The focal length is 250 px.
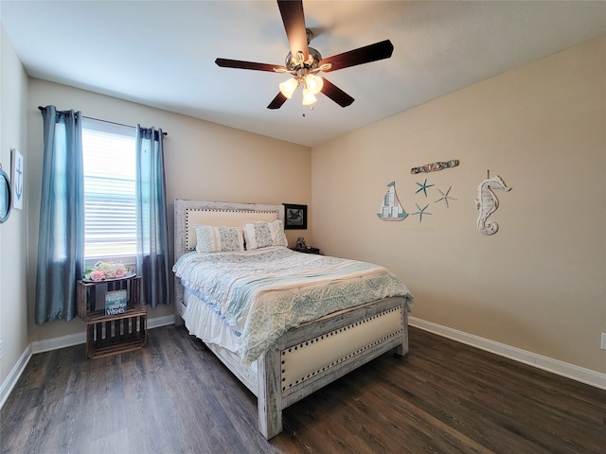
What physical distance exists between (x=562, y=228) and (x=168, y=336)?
4081 millimetres

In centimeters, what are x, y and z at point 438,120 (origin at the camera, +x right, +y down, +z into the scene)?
(160, -126, 290)

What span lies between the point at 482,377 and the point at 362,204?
2.45 meters

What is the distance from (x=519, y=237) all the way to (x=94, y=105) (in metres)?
4.69

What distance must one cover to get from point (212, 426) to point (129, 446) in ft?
1.46

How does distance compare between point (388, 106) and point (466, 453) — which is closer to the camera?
point (466, 453)

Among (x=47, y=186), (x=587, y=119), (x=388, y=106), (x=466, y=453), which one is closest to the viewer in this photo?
(x=466, y=453)

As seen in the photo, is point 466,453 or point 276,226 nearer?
point 466,453

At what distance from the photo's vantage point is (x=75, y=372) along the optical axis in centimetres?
214

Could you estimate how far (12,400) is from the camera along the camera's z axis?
5.76 feet

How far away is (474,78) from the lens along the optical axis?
8.26ft

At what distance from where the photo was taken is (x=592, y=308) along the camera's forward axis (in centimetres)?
201

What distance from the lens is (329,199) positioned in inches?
173

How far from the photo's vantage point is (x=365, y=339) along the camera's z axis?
2012mm

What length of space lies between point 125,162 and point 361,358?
3346mm

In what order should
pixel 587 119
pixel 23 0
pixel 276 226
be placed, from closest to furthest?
pixel 23 0
pixel 587 119
pixel 276 226

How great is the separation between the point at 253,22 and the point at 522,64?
8.07 feet

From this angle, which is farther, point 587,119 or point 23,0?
point 587,119

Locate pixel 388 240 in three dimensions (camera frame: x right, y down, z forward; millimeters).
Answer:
(1203, 193, 3461)

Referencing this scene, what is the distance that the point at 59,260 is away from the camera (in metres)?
2.51

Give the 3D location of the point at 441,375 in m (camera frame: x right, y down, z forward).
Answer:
(1.17, 1.26, 2.09)

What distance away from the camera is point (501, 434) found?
150 cm

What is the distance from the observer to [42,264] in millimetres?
2398
